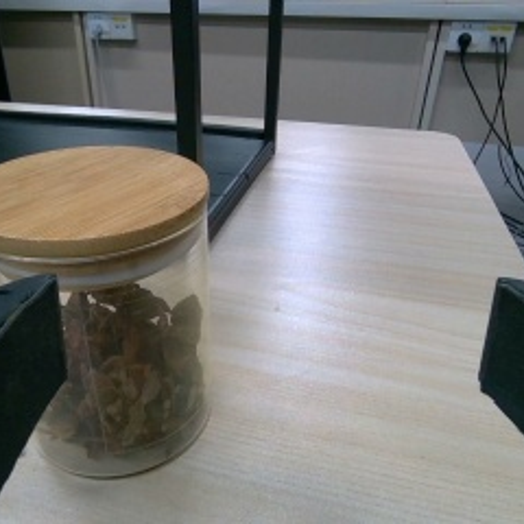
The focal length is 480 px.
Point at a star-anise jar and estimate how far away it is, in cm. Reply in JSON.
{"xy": [86, 215], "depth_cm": 11.4}
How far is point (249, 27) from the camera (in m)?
1.549
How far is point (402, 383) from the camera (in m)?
0.185
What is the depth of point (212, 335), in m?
0.210
